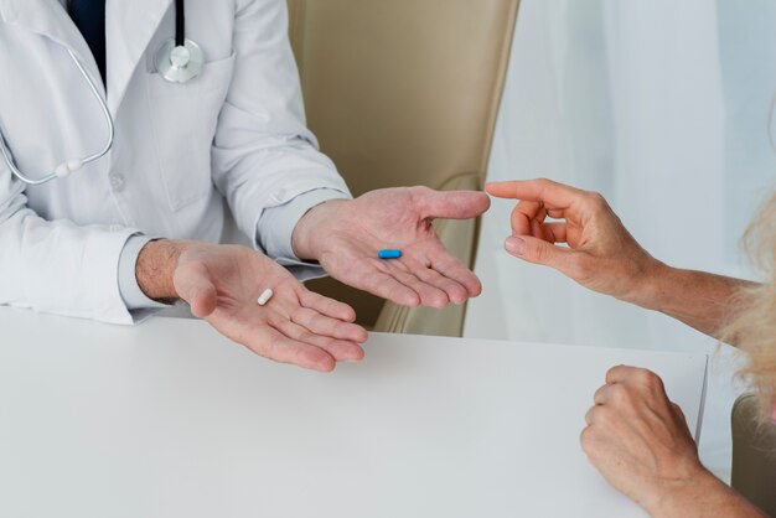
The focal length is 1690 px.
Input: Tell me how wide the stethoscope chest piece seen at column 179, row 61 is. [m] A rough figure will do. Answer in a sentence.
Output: The stethoscope chest piece seen at column 179, row 61 has a width of 0.04 m.
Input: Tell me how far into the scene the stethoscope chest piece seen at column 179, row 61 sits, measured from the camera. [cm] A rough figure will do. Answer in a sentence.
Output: The stethoscope chest piece seen at column 179, row 61 appears at a camera distance of 170 cm.
